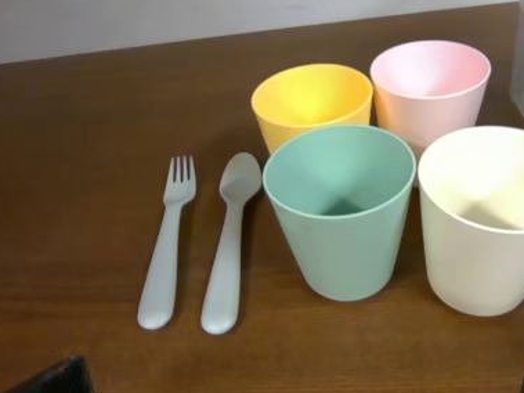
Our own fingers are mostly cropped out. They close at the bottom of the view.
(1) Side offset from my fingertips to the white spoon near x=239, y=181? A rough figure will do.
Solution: Left 2 inches.
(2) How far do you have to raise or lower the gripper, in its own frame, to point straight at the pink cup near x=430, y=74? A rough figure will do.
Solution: Up 1 inch.
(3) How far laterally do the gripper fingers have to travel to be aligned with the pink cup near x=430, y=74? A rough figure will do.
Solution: Right 3 inches.
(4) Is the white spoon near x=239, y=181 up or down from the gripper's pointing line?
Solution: Down.
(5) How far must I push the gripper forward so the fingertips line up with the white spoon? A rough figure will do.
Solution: 10 inches.
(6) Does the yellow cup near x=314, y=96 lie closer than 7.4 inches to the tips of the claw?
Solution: No.
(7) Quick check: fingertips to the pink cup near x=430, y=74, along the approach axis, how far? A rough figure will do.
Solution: 10 inches.
